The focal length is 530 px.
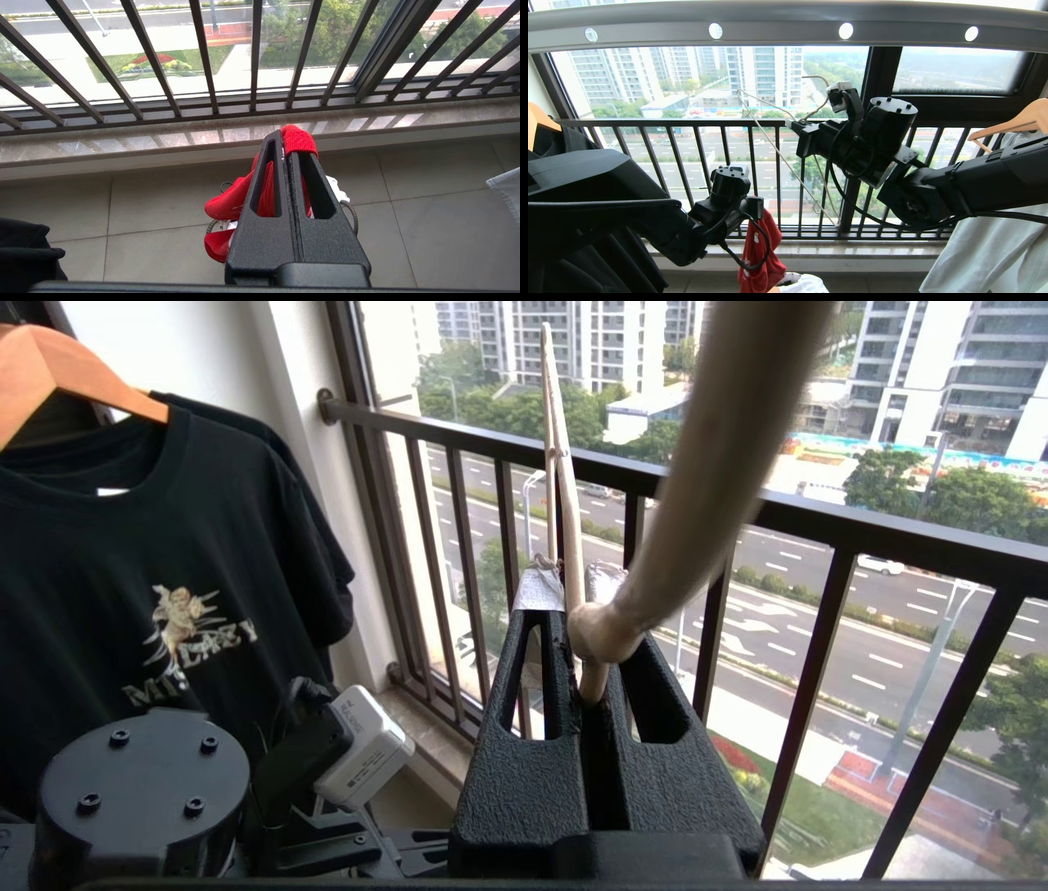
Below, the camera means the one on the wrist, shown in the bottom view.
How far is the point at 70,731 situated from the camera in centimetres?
47.9
